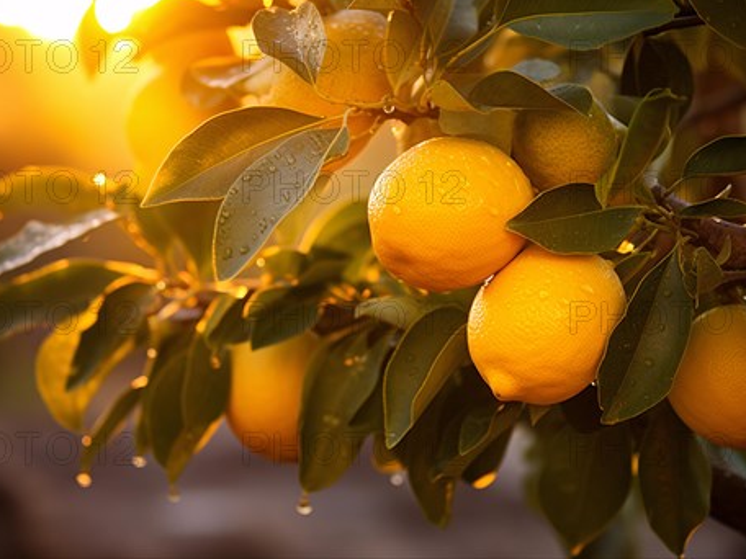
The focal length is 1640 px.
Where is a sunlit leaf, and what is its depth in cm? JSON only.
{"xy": [221, 152], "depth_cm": 62.8}
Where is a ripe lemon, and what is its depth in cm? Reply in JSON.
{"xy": [447, 213], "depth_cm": 59.9}
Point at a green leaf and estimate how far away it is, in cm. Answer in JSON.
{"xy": [46, 296], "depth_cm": 81.4}
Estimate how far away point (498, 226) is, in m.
0.60
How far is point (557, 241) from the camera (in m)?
0.59
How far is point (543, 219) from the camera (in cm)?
59.8
